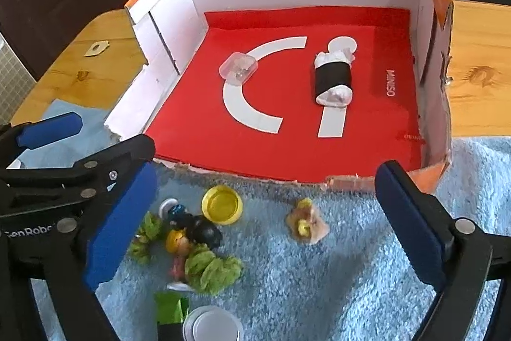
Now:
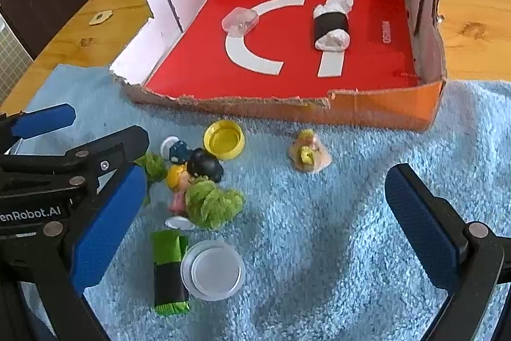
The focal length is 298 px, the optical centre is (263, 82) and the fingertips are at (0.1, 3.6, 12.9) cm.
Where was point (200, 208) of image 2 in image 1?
[200, 279]
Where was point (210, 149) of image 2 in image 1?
[208, 215]
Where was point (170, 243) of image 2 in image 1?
[172, 305]
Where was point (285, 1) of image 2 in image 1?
[285, 43]
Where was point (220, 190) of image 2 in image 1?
[219, 259]
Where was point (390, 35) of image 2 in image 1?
[394, 87]
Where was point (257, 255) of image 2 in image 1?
[255, 319]
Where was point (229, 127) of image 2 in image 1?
[227, 191]
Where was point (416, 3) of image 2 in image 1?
[423, 52]
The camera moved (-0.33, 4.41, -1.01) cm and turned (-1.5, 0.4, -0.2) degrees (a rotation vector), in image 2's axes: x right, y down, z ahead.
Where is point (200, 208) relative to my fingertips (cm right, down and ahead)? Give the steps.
Match in image 1: (200, 279)
Lens distortion: too large to triangulate
Depth ≈ 17.2 cm
Right of the camera ≈ -3.9 cm
Down from the camera ≈ 7.9 cm
Offset = (right, down, depth) - fingertips = (-3.9, 7.9, 17.2) - (0.1, 3.6, 12.9) = (-4.0, 4.3, 4.3) cm
Between the fingers? no
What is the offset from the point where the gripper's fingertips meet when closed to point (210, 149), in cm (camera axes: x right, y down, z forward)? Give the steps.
Match in image 1: (208, 215)
Lens distortion: too large to triangulate
Depth ≈ 21.8 cm
Right of the camera ≈ -4.0 cm
Down from the camera ≈ 5.1 cm
Offset = (right, down, depth) - fingertips = (-4.0, 5.1, 21.8) - (0.1, 3.6, 12.9) = (-4.1, 1.5, 8.9) cm
Between the fingers? no
